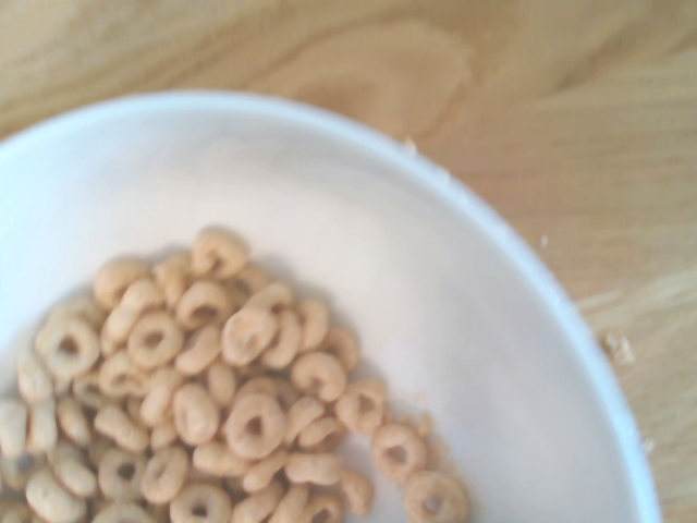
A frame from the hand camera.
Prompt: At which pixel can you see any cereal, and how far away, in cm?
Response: (218, 382), 16.7 cm

